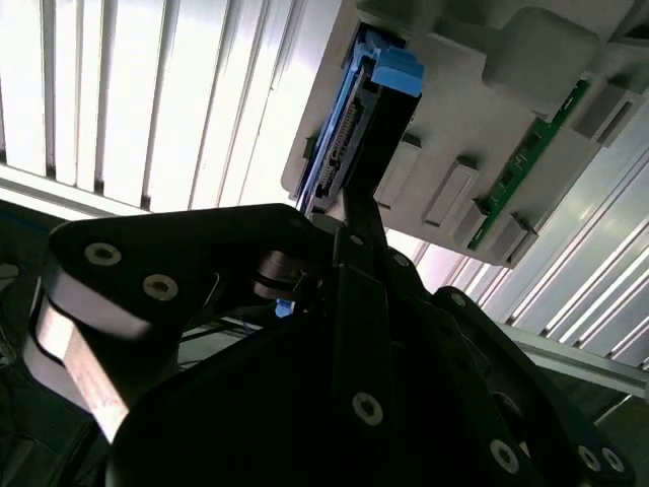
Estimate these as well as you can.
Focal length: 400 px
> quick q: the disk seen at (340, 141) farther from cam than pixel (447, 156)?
no
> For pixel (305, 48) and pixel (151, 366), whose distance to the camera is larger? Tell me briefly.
It would be pixel (305, 48).
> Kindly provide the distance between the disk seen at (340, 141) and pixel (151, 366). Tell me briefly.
Around 10.4 centimeters.
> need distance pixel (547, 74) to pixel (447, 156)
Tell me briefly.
That's roughly 15.9 centimeters.
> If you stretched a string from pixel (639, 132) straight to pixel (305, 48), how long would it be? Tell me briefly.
About 24.6 centimeters.
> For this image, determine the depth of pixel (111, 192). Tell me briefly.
Around 34.0 centimeters.
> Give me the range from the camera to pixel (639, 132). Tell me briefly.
It's about 28.6 centimeters away.
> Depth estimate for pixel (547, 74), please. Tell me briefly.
It's about 13.9 centimeters away.
